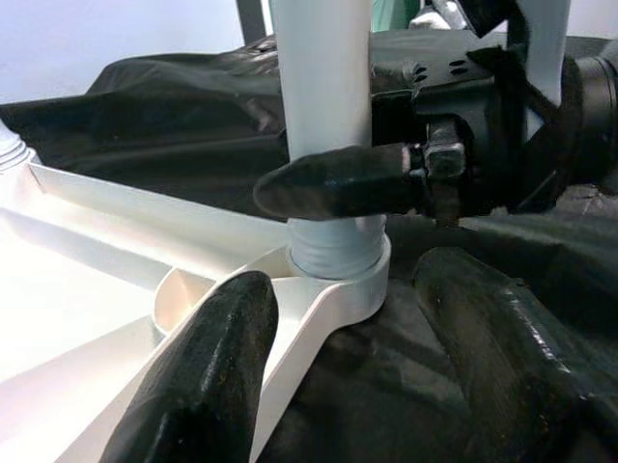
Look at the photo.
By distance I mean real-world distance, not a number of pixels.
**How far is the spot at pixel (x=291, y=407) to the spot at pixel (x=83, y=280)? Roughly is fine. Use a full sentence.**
The segment joining the spot at pixel (x=291, y=407) and the spot at pixel (x=83, y=280) has a length of 175 millimetres.

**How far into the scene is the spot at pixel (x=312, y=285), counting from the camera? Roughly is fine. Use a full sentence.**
The spot at pixel (x=312, y=285) is at a depth of 198 millimetres.

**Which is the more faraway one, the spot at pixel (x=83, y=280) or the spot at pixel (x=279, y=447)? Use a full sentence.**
Looking at the spot at pixel (x=83, y=280) and the spot at pixel (x=279, y=447), the one further back is the spot at pixel (x=83, y=280).

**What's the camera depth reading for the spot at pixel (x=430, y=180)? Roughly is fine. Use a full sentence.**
The estimated depth of the spot at pixel (x=430, y=180) from the camera is 135 millimetres.

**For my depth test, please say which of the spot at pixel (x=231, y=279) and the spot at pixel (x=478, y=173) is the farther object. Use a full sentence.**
Of the spot at pixel (x=231, y=279) and the spot at pixel (x=478, y=173), the camera is farther from the spot at pixel (x=478, y=173).

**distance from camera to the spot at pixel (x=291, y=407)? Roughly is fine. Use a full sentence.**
The range from the camera to the spot at pixel (x=291, y=407) is 183 millimetres.

